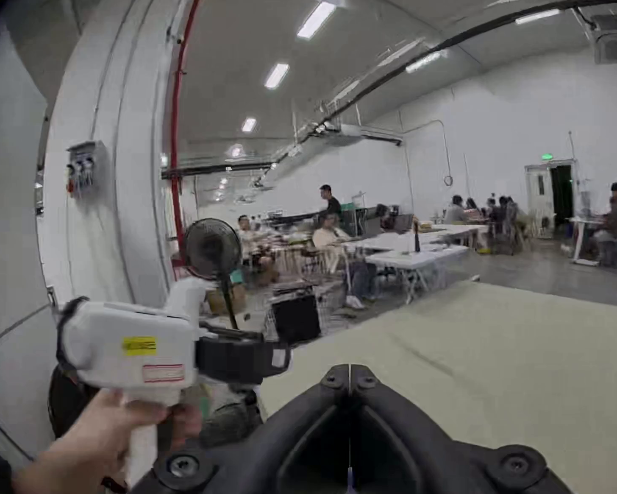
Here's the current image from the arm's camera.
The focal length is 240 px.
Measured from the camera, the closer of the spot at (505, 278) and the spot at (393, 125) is the spot at (505, 278).
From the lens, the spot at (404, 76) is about 5.9 meters away.
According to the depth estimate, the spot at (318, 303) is 2.9 meters from the camera.
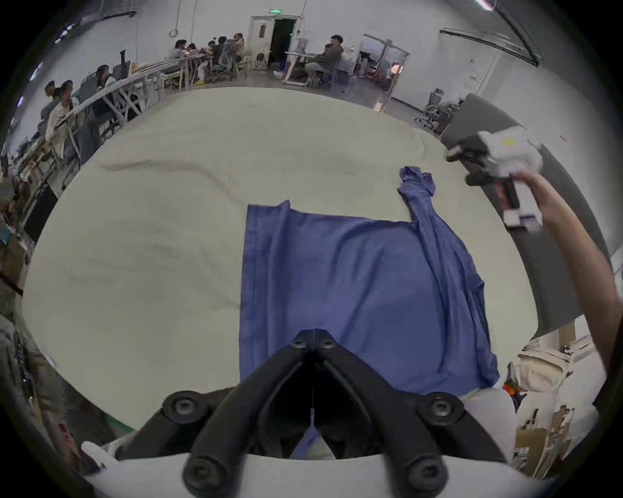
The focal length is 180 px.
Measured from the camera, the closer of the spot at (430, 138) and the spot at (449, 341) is the spot at (449, 341).
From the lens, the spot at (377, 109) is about 3.2 meters away.
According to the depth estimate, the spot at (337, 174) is 0.4 meters from the camera.
